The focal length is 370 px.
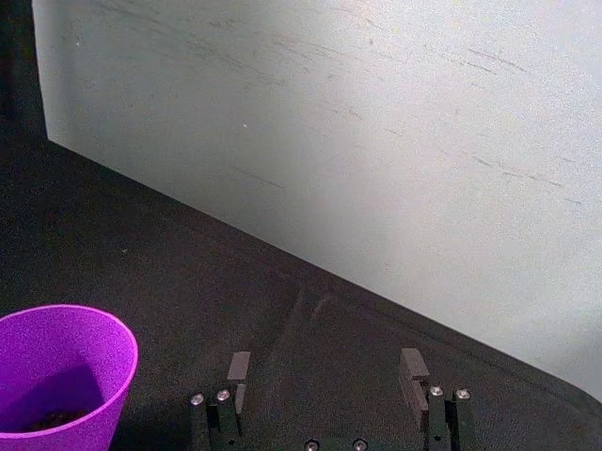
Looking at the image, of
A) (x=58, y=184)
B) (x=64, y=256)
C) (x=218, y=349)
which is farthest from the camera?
(x=58, y=184)

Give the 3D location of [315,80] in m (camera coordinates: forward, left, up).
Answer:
(0.638, -0.026, 0.252)

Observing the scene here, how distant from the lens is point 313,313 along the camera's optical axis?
0.356 m

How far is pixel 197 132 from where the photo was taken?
747 millimetres

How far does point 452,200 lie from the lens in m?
0.638

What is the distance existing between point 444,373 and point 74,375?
299 millimetres

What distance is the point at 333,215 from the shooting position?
2.359 ft

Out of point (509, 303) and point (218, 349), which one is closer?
point (218, 349)

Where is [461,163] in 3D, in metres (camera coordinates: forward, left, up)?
(0.613, -0.267, 0.103)

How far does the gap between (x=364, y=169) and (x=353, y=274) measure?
0.219m

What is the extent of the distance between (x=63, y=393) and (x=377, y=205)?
57.1cm

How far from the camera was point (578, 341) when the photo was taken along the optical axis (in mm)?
662

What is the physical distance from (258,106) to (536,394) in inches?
23.40

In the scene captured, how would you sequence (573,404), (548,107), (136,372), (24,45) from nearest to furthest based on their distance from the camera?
1. (136,372)
2. (573,404)
3. (548,107)
4. (24,45)

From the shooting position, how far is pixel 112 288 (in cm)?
30.7

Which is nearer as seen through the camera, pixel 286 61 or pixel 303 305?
pixel 303 305

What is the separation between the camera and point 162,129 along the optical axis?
2.530 feet

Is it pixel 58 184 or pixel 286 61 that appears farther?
pixel 286 61

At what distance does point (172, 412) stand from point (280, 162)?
53.7 centimetres

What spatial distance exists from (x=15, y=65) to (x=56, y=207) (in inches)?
20.97

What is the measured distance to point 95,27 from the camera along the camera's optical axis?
737 millimetres

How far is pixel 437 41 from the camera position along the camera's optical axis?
0.562m

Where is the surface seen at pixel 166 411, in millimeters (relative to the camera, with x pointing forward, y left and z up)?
(236, 85, -119)
